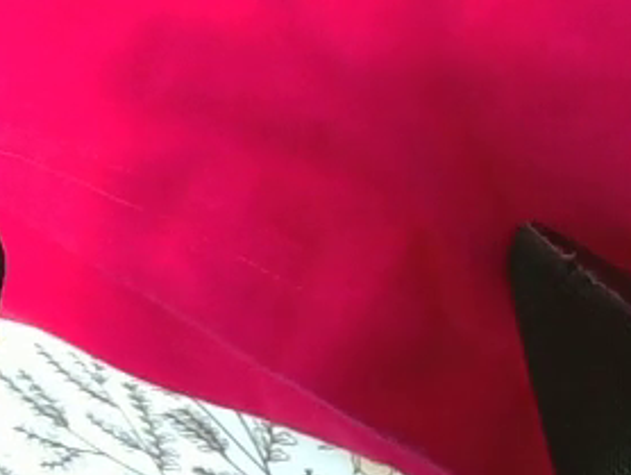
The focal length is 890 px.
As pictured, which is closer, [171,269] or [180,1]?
[180,1]

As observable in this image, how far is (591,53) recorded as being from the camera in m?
0.139

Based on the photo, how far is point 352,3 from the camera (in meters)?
0.148

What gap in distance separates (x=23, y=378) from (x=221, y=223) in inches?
3.47

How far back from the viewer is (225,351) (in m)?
0.190

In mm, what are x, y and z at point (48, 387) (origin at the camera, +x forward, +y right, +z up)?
(231, -69, -38)

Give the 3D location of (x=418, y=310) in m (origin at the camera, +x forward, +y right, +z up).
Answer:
(0.170, 0.019, -0.013)

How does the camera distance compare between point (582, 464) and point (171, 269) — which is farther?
point (171, 269)

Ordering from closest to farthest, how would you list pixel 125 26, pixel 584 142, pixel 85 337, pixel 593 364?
pixel 593 364
pixel 584 142
pixel 125 26
pixel 85 337

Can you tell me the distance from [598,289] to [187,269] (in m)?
0.092

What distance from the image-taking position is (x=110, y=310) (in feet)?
0.650

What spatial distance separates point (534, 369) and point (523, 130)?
3.8cm

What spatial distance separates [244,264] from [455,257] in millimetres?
42

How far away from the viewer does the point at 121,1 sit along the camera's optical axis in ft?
0.538

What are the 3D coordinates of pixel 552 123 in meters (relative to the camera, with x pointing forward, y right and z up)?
(0.146, 0.038, 0.019)

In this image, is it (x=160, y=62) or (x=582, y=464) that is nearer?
(x=582, y=464)

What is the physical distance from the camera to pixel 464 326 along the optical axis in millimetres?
169

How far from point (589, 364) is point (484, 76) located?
0.052 m

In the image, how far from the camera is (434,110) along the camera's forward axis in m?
0.152

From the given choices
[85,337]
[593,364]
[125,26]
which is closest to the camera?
[593,364]

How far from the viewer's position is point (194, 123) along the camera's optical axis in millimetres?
171

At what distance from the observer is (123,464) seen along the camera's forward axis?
23.3 cm
